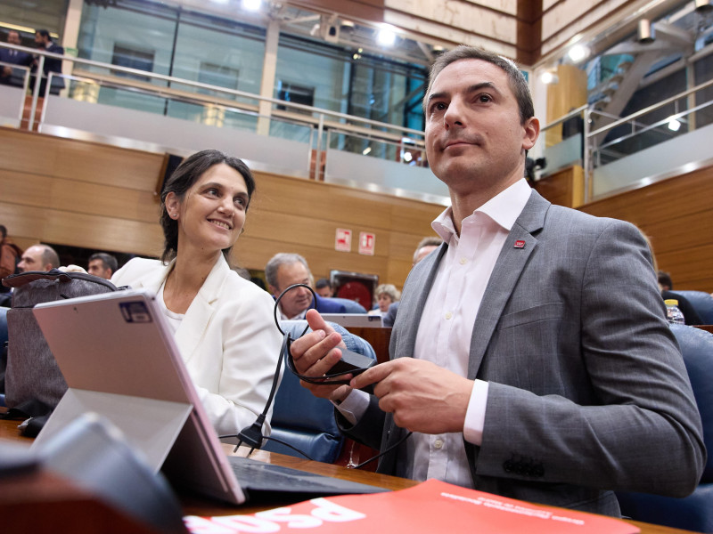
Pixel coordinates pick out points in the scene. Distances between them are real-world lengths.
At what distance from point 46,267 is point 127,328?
4442 millimetres

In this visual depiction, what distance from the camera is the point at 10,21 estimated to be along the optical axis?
809 cm

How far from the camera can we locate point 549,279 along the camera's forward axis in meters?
1.01

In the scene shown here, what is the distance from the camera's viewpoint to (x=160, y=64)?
9203mm

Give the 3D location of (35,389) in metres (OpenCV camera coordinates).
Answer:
(-0.72, 0.28, 1.23)

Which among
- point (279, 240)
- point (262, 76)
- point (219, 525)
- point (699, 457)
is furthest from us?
point (262, 76)

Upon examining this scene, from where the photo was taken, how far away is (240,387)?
4.68 feet

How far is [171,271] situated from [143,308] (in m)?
1.49

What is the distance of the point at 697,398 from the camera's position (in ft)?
3.53

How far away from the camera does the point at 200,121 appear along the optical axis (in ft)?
21.9

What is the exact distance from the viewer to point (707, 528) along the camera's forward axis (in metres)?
1.00

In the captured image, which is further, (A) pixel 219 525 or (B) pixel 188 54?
(B) pixel 188 54

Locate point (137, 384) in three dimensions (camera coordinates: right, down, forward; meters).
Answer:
(-0.26, 0.14, 0.64)

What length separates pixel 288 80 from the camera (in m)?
9.82

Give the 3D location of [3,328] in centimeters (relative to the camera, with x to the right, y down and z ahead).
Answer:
(-142, 25, 220)

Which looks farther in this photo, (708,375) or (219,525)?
(708,375)

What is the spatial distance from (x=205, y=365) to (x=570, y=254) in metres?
0.99

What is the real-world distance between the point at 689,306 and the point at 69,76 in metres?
6.49

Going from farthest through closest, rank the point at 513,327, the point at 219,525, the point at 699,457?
the point at 513,327 > the point at 699,457 > the point at 219,525

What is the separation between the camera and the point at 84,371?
74 cm

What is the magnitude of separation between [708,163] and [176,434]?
6570 mm

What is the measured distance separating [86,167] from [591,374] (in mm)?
6645
